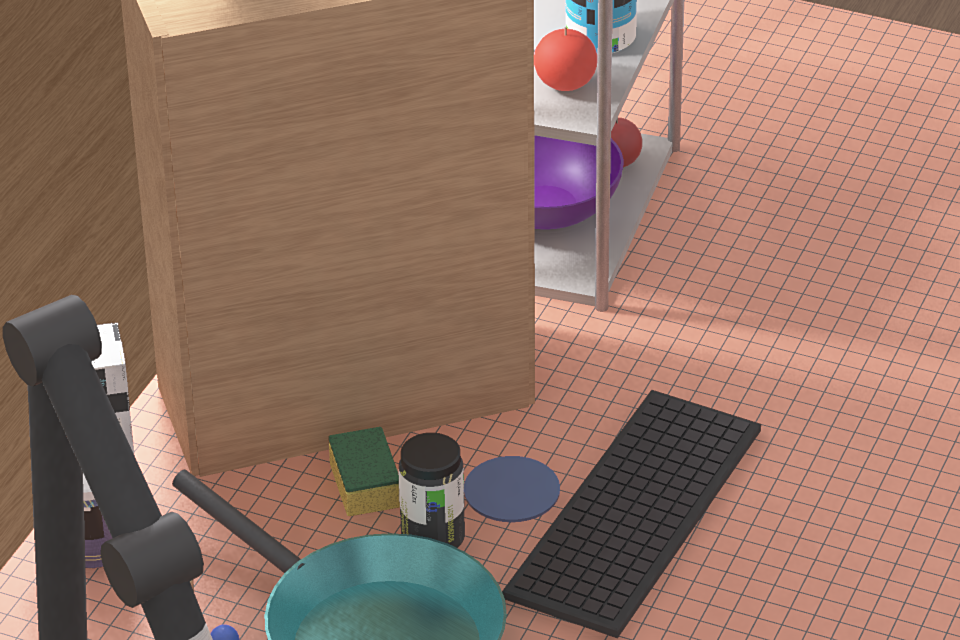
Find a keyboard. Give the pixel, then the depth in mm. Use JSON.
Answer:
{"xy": [632, 513], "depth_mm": 3414}

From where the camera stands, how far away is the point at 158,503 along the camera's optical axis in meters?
3.461

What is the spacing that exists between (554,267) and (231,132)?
2.033 feet

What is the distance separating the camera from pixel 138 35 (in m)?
3.233

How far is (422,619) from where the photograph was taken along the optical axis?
3.311 meters

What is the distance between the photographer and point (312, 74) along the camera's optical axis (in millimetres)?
3226

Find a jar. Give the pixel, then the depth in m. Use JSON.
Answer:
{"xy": [432, 488], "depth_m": 3.325}

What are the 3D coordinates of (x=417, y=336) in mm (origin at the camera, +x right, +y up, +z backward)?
(-66, -17, -3468)

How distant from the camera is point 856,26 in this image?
4.155 meters

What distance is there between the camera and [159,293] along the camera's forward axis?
11.331 feet

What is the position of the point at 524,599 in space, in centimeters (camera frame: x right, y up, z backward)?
(4.5, -28.2, -332.1)

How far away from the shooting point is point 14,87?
220.13 inches

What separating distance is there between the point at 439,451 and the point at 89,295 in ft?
6.224

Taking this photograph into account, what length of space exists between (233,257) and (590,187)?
64.7 centimetres

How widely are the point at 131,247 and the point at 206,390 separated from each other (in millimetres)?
1838

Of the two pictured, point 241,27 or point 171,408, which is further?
point 171,408

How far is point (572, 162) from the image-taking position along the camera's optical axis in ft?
12.704

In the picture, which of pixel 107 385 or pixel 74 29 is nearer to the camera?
pixel 107 385
